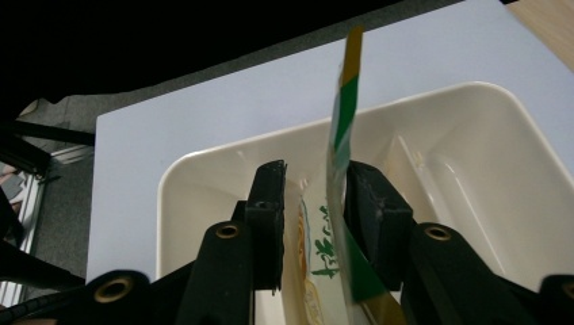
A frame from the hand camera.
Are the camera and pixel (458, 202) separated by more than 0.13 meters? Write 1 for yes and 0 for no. 1
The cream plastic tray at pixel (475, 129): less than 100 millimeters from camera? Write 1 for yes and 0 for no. 0
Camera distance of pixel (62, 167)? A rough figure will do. The depth is 123 centimeters.
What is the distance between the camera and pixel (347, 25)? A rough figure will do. 113 centimeters, roughly.
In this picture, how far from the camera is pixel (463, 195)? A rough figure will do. Roughly 24 centimeters.
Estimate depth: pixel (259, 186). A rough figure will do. It's roughly 9 centimeters from the lens.
